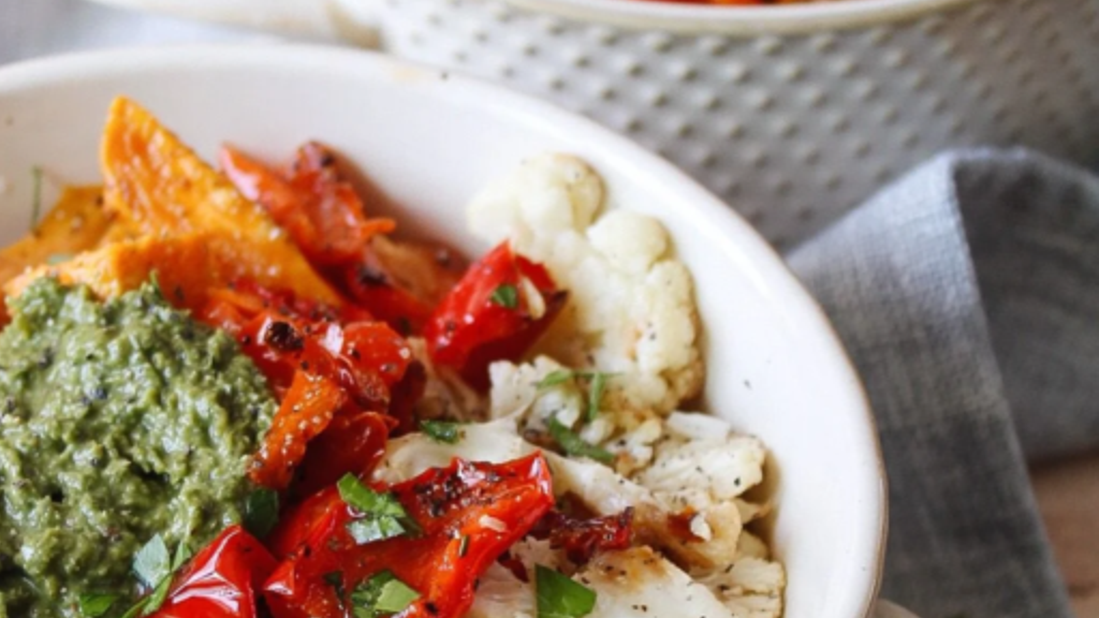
Euclidean the cauliflower floret at pixel (602, 280)–the blistered red pepper at pixel (411, 558) (inches):
3
